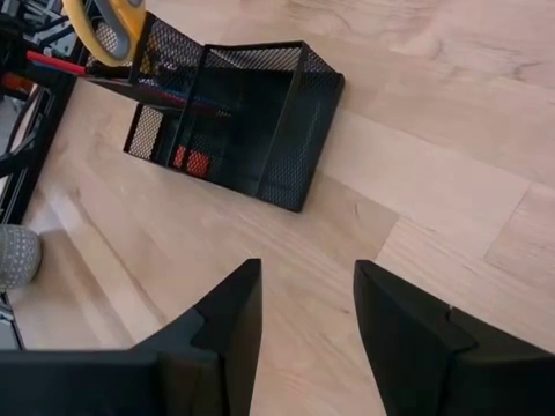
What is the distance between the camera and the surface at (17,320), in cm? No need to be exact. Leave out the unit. 56
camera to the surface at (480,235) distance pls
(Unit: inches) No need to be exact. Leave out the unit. 8
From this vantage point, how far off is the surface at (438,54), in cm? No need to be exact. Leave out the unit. 23
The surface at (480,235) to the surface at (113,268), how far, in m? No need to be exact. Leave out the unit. 0.37
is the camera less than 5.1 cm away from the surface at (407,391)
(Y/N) N
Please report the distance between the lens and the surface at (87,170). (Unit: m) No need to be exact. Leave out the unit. 0.50
